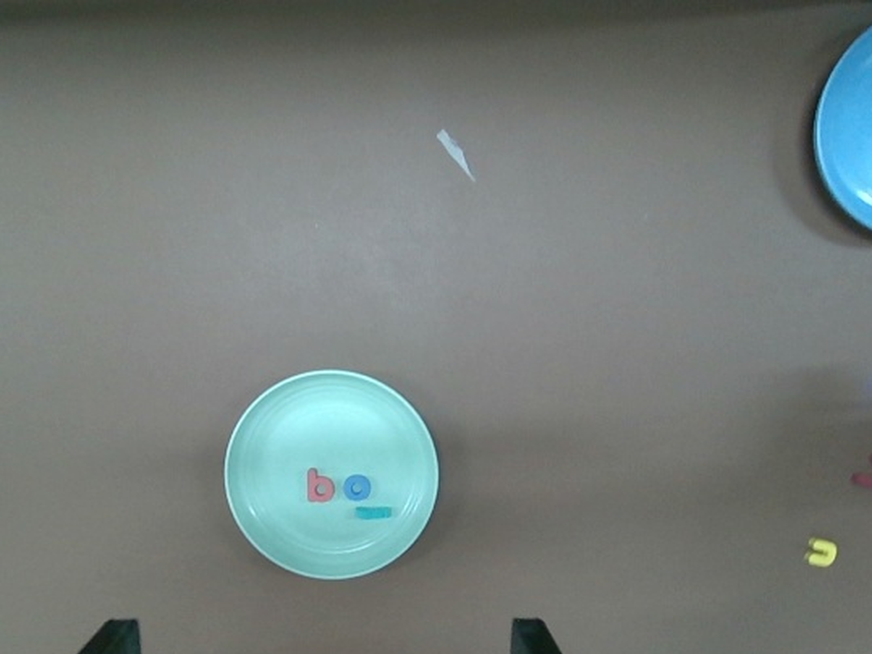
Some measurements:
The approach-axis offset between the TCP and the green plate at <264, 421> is forty-three centimetres.
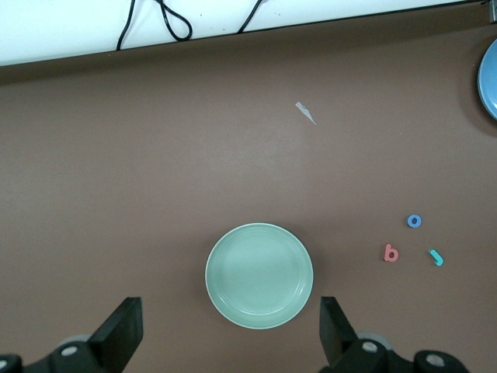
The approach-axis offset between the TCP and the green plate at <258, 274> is forty centimetres.
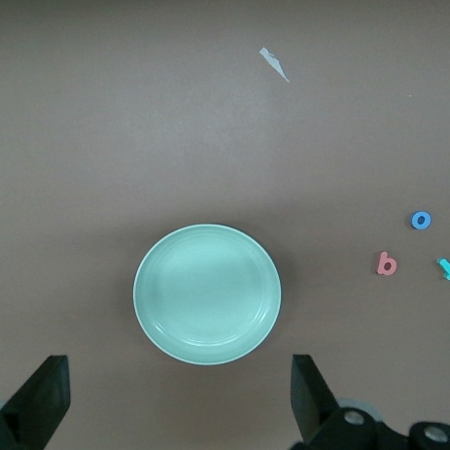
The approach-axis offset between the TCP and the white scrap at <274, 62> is thirty-four centimetres.
